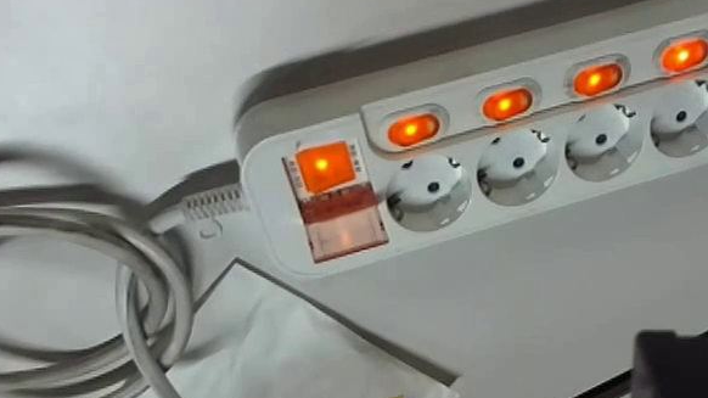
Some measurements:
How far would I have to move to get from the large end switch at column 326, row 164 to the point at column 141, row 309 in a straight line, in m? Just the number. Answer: 0.126
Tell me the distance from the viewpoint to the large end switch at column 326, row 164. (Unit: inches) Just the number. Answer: 15.4
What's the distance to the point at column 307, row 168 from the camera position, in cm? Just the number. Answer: 38.9
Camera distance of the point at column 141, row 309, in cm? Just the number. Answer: 44.8
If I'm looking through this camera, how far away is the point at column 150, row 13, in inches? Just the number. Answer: 15.1
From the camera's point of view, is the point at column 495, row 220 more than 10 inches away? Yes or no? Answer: Yes.
